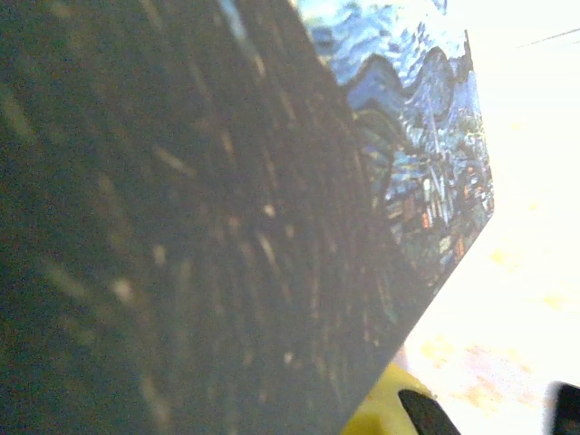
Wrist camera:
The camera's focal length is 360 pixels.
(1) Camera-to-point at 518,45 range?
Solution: approx. 58.2 centimeters
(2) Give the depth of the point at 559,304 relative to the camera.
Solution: approx. 51.8 centimeters
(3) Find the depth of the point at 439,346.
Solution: approx. 57.6 centimeters
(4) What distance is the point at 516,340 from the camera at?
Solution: approx. 53.3 centimeters
